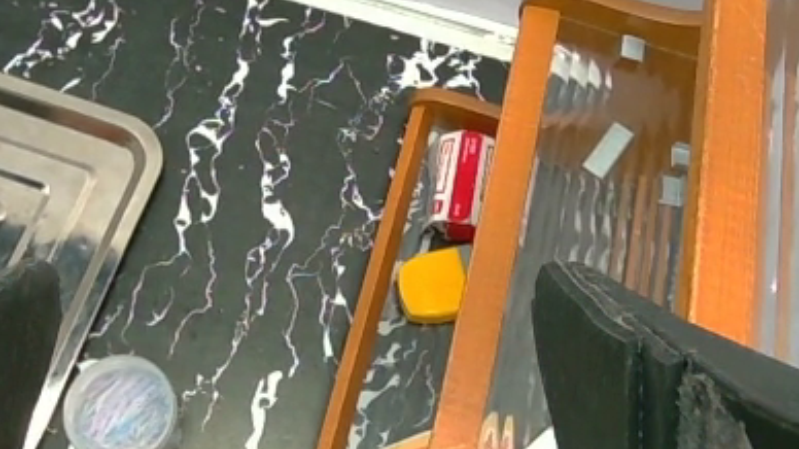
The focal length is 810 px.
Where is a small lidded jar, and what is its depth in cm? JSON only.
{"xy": [120, 415], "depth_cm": 43.4}
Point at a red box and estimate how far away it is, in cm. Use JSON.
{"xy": [458, 182], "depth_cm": 52.9}
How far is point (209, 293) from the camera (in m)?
0.520
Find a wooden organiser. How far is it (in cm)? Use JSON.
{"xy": [495, 246], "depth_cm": 37.9}
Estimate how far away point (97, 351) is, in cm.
49.8
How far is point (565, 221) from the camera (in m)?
0.392
